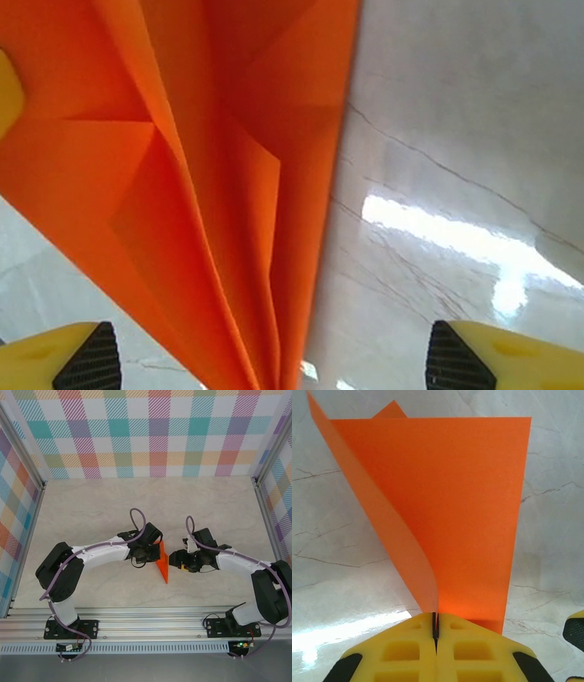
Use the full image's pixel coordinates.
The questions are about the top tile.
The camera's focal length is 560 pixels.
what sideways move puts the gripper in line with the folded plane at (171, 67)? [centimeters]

Should be 2.1 cm left.

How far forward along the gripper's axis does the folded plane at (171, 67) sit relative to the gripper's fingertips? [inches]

1.7 in ahead.

